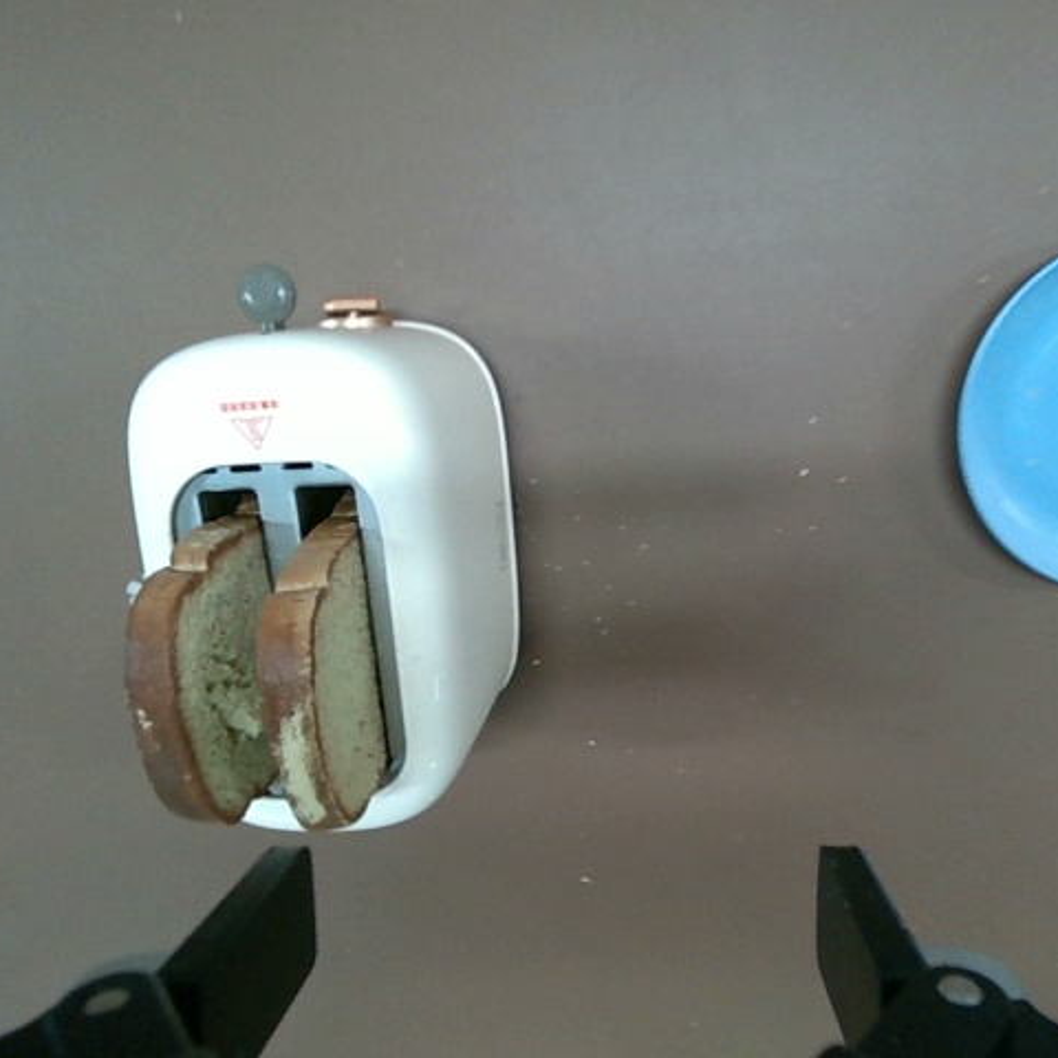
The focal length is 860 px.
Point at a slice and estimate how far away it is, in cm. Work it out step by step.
Location: (190, 633)
Edge pixels: (193, 531), (203, 819)
Size in pixels = sqrt((203 - 193)^2 + (819 - 531)^2) = 288 px
Real size: about 10.7 cm
Depth = focal length * real size / size in pixels = 860 * 10.7 / 288 = 32.0 cm
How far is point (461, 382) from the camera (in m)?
0.425
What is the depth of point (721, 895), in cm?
56.8
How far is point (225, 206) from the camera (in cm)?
47.7
